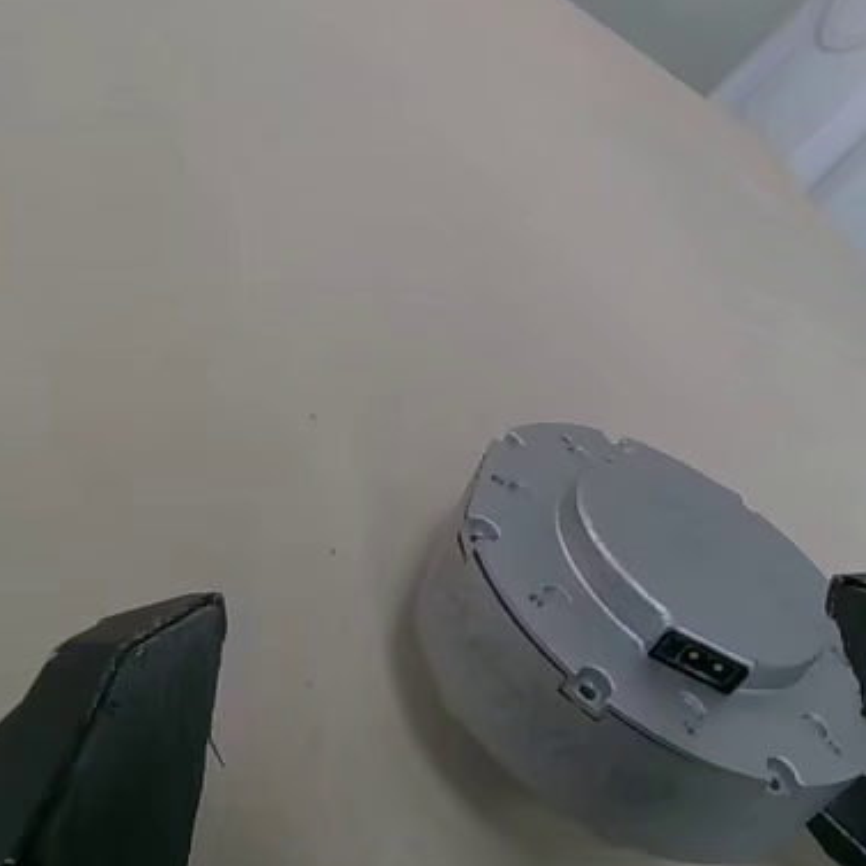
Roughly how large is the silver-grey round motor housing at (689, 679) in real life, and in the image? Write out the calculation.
True size ≈ 6.9 cm
Edge pixels: (455, 523), (845, 783)
Size in pixels = sqrt((845 - 455)^2 + (783 - 523)^2) = 469 px
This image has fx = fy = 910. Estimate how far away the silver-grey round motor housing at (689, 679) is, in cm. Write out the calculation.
Depth = focal length * true size / size in pixels = 910 * 6.9 / 469 = 13.4 cm
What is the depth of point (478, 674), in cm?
14.9
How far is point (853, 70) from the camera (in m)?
0.921
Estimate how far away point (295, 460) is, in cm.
18.9
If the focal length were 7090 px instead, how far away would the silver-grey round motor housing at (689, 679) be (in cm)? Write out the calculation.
Depth = focal length * true size / size in pixels = 7090 * 6.9 / 469 = 104.3 cm
